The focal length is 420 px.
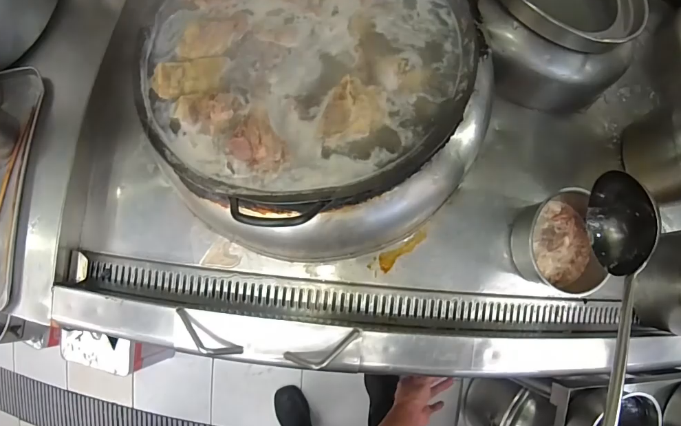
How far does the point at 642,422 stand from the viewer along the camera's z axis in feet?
1.625

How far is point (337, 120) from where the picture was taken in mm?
478

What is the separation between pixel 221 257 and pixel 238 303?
0.241 ft

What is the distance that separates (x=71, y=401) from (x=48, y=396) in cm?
11.5

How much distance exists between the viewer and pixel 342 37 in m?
0.510

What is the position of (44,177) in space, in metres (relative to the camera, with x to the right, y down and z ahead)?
(-0.491, -0.062, 0.573)

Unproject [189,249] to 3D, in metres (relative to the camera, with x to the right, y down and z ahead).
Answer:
(-0.237, 0.055, 0.632)

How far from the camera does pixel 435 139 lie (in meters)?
0.491

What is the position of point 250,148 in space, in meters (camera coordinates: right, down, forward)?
(-0.100, -0.071, 0.457)

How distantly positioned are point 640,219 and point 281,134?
1.600 feet

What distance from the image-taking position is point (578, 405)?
22.16 inches

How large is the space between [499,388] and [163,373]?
105.1 centimetres

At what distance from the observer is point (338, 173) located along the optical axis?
1.577 feet

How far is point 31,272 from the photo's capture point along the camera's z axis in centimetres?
53.5

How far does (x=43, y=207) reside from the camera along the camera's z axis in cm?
56.3

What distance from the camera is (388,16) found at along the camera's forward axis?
515 millimetres
